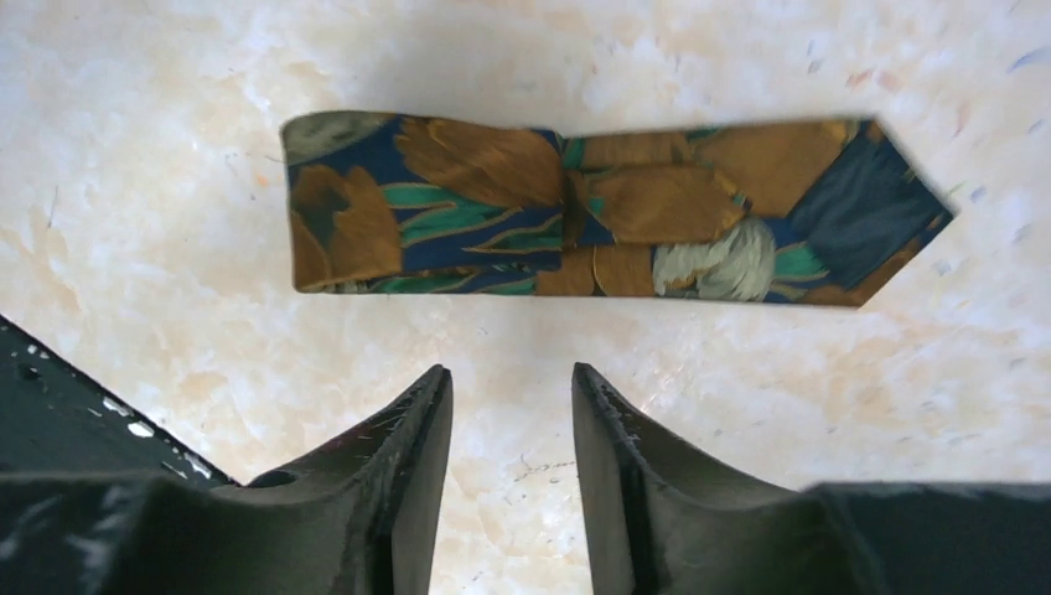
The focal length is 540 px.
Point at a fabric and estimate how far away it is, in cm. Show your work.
Location: (778, 213)
Edge pixels: (290, 203), (951, 214)
Apparent size = sqrt((951 - 290)**2 + (214 - 203)**2) = 661 px
Actual size ~ 26.9 cm
Distance = focal length * actual size / apparent size = 540 * 26.9 / 661 = 22.0 cm
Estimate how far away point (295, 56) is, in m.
0.236
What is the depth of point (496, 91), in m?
0.233
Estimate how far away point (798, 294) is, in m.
0.234
